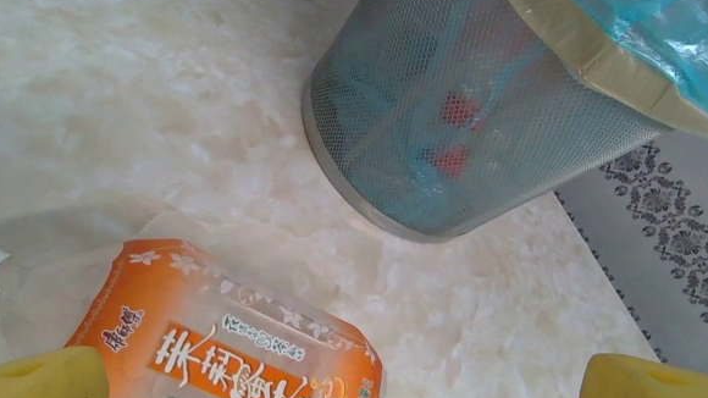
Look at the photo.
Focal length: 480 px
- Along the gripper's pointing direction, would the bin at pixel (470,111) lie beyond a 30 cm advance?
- No
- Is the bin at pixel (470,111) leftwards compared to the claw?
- No
